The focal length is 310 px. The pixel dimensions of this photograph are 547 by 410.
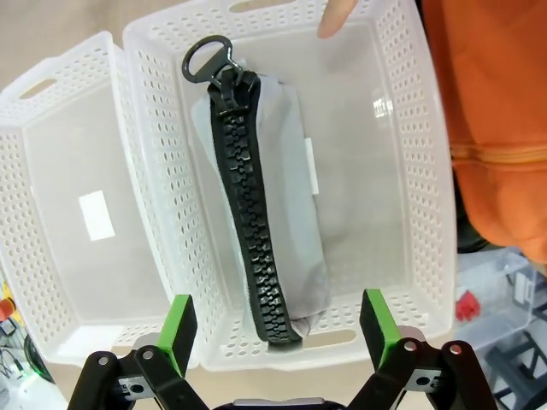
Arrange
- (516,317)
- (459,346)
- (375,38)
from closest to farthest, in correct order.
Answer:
(459,346) → (375,38) → (516,317)

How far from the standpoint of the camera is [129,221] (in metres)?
0.29

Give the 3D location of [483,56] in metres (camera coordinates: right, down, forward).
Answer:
(0.172, -0.126, 0.192)

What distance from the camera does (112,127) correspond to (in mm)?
273

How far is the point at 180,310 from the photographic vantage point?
0.12 metres

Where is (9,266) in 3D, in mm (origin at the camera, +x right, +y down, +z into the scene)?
(-290, 62, 245)

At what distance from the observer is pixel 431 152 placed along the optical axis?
208mm

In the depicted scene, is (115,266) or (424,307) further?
(115,266)

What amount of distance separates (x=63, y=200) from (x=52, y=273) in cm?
9.7

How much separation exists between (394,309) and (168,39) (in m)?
0.30

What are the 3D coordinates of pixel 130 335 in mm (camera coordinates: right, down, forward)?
(-157, 137, 292)

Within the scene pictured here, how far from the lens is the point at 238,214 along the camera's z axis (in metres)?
0.18

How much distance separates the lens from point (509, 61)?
6.62 inches

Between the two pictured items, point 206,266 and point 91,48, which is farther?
point 206,266

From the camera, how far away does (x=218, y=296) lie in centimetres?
28.8

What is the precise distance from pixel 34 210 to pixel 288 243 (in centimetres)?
30.4

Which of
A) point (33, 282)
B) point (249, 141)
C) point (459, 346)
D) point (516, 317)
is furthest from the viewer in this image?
point (516, 317)

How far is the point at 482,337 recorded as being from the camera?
112.2cm

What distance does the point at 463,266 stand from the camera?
3.771 ft

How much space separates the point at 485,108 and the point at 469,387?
9.20 inches

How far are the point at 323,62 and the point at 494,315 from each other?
1530mm

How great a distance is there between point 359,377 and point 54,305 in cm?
37.4

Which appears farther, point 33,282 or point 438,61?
point 33,282
